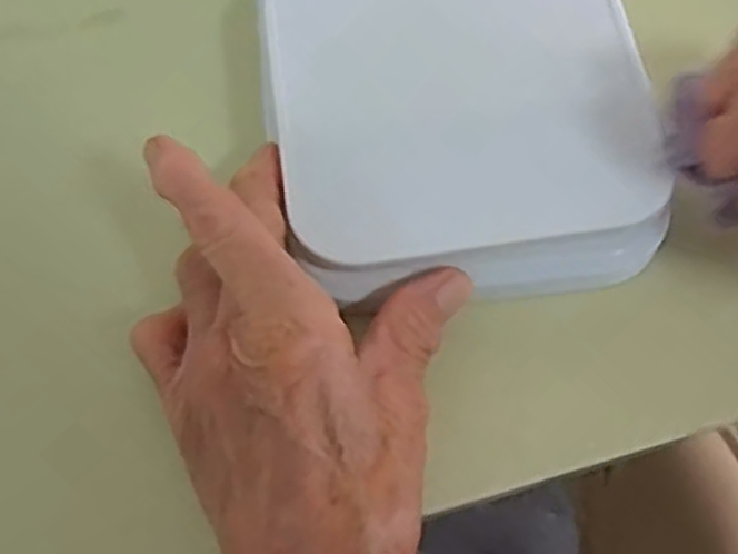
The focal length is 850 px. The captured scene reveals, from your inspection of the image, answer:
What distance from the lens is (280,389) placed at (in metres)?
0.237

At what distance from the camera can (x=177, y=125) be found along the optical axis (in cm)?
35.2

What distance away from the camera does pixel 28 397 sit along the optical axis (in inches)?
14.89

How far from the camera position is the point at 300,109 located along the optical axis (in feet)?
1.012

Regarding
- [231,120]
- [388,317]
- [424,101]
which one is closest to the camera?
[388,317]

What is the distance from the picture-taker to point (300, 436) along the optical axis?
0.777 feet

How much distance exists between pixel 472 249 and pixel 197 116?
0.133 metres

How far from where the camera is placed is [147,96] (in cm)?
35.9

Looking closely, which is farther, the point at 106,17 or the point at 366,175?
the point at 106,17

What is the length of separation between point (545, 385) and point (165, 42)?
0.215 m

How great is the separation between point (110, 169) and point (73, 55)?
0.059 metres

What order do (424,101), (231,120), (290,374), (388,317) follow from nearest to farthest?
(290,374) < (388,317) < (424,101) < (231,120)

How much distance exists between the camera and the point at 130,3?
37.4 centimetres

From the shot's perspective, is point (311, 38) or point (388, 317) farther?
point (311, 38)

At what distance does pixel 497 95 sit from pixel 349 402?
132mm

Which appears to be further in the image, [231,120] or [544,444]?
[231,120]

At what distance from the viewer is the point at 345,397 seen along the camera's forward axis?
0.244 m

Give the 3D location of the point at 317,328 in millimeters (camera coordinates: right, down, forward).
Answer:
(-14, 15, 242)

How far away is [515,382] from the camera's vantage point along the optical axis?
307 millimetres

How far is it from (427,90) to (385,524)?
15.7 cm

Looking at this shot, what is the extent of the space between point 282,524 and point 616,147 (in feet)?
0.558

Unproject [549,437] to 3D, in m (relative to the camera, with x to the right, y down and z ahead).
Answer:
(0.064, 0.057, 0.300)

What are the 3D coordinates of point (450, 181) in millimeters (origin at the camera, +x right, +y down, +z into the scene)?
(30, -34, 305)
